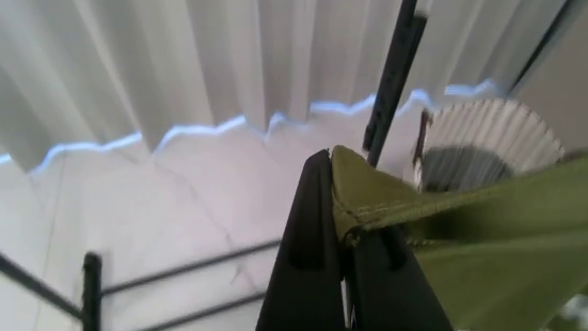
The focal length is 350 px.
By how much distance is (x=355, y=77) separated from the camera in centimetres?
134.6

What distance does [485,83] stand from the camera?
1599 millimetres

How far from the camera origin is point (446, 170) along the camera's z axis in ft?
3.292

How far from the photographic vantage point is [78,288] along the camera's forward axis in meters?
0.958

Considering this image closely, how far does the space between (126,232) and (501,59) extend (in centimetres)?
164.4

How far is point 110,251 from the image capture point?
103.2 cm

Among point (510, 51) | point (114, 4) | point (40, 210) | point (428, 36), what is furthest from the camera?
point (510, 51)

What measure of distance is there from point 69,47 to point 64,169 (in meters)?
0.443

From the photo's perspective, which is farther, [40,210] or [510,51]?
[510,51]

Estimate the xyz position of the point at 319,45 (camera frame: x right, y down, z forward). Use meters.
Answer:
(0.088, -0.408, 1.176)

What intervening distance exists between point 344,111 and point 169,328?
1021 millimetres

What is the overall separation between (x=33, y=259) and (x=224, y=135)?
0.720 metres

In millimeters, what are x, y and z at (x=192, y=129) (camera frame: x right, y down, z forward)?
(-393, -139, 1354)

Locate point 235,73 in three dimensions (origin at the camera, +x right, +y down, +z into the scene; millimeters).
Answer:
(-206, -327, 1231)

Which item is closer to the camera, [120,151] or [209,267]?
[209,267]

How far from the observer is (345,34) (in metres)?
1.200

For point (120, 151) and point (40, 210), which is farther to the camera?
point (120, 151)

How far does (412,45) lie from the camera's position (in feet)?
1.746

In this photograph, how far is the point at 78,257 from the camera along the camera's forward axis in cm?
101.6

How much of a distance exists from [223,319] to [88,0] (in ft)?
2.974

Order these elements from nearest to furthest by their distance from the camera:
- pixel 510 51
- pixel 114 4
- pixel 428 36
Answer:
pixel 114 4 < pixel 428 36 < pixel 510 51

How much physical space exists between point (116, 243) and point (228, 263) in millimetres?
350

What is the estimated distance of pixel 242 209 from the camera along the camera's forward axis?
1.142 metres
